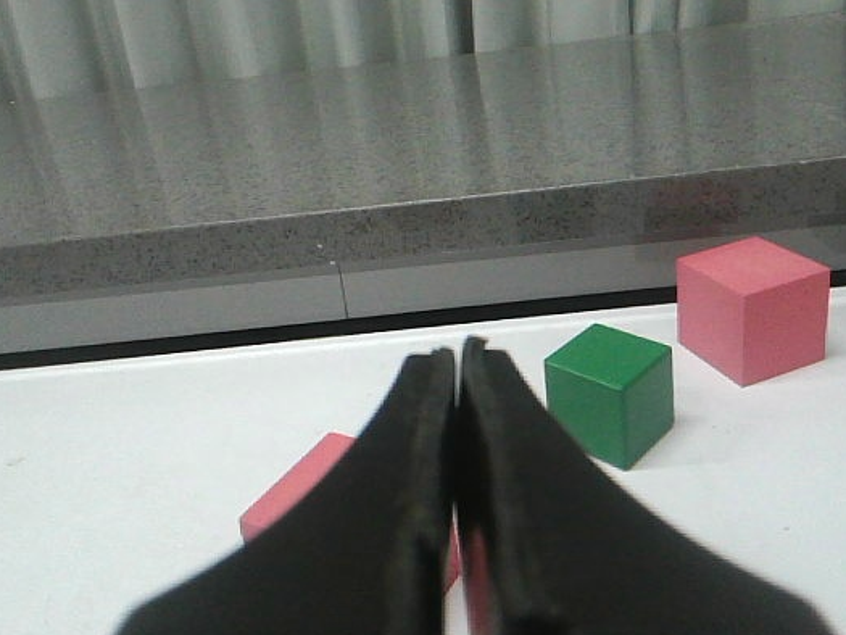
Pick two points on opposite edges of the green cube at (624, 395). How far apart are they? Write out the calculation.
Physical size ~ 6.8 cm
Endpoints: (569, 341), (663, 434)
Size in pixels = sqrt((663 - 569)**2 + (434 - 341)**2) = 132 px
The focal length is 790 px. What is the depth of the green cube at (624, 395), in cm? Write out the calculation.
Depth = focal length * physical size / size in pixels = 790 * 6.8 / 132 = 40.7 cm
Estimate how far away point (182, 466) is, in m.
0.451
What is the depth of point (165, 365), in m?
0.563
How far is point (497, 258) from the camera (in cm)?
55.5
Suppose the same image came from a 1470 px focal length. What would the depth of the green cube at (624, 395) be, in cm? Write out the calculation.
Depth = focal length * physical size / size in pixels = 1470 * 6.8 / 132 = 75.7 cm
